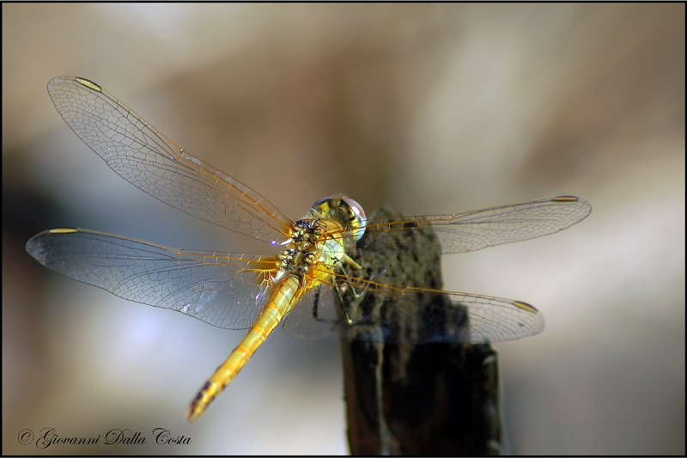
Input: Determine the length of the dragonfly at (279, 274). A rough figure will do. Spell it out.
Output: Six centimetres
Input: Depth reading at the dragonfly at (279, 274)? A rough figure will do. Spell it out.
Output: Five centimetres
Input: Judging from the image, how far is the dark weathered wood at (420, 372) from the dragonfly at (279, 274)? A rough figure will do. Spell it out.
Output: Two centimetres
